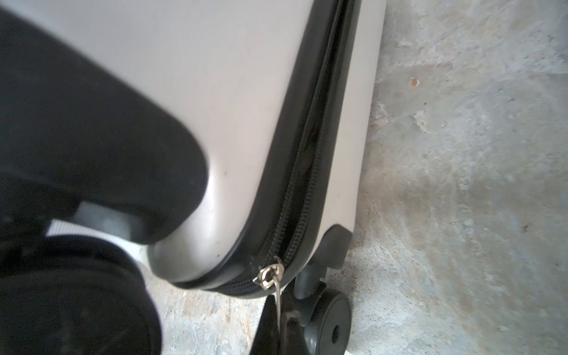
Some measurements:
the spot at pixel x=225, y=298 depth from viewpoint (m): 0.290
the spot at pixel x=484, y=112 depth value (m): 0.154
the spot at pixel x=222, y=78 depth value (m): 0.060
the spot at pixel x=408, y=12 depth estimate (m): 0.218
viewer distance to the spot at pixel x=434, y=259 (m): 0.150
depth at the spot at pixel x=318, y=316 (m): 0.143
the spot at pixel x=408, y=245 observed depth (m): 0.163
distance from the spot at pixel x=484, y=112 to the spot at pixel x=434, y=259 (m): 0.112
